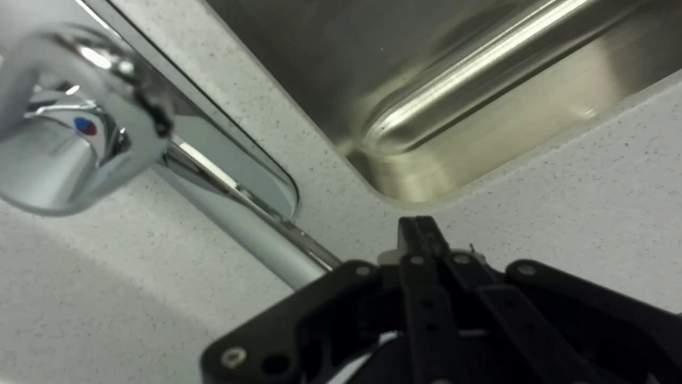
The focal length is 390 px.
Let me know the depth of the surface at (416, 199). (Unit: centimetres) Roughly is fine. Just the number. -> 30
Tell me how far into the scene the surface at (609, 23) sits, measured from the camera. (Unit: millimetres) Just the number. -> 316
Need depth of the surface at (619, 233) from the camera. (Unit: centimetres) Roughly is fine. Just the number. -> 30
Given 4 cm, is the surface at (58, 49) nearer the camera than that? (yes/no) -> no
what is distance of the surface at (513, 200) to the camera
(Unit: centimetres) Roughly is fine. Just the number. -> 28
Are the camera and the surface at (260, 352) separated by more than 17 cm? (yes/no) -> no
